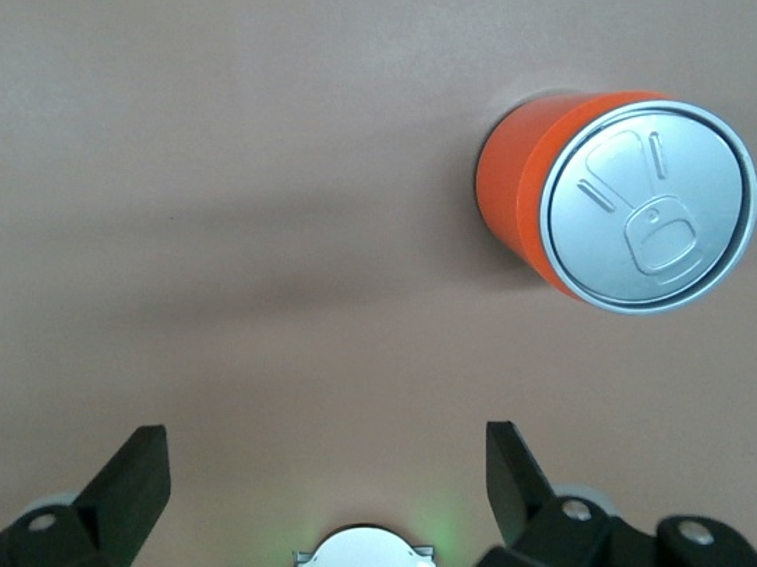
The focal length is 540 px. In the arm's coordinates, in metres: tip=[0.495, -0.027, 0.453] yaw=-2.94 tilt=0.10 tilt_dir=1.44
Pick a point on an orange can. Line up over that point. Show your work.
Orange can: at (622, 193)
Where the gripper would land: (363, 200)
Gap right in the picture ≈ 0.201 m
Gap up in the picture ≈ 0.034 m
Picture right, in the arm's axes = (cos(yaw), sin(yaw)) = (cos(-2.94), sin(-2.94)) = (-0.980, -0.200)
Picture up, in the arm's axes = (-sin(yaw), cos(yaw)) = (0.200, -0.980)
Move = gap right × picture right + gap up × picture up = 0.201 × (-0.980, -0.200) + 0.034 × (0.200, -0.980) = (-0.190, -0.074) m
New position = tip + move = (0.495, -0.027) + (-0.190, -0.074) = (0.305, -0.101) m
Distance to move = √((-0.190)² + (-0.074)²) = 0.204 m
Lined up before moving (within 0.02 m)? 0.204 ≥ 0.02, so no
